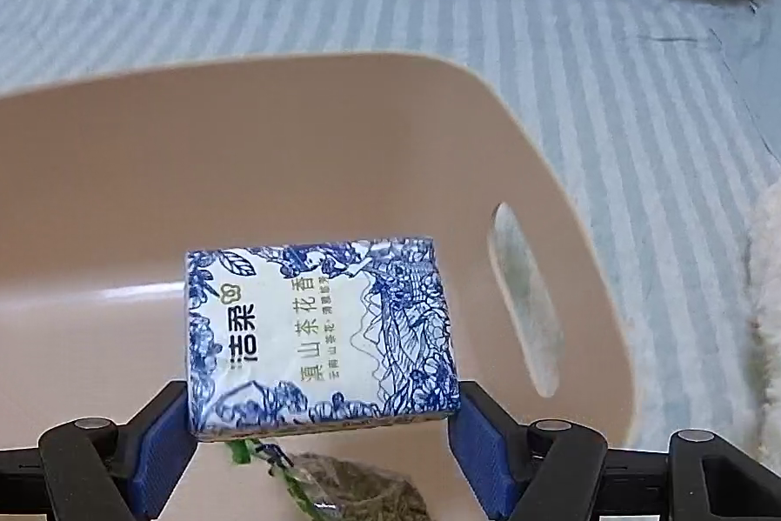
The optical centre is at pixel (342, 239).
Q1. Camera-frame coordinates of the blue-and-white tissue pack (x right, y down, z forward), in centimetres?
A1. (-0.2, 1.9, 13.2)

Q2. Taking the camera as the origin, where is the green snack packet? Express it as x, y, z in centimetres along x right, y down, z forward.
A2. (1.2, 8.5, 20.5)

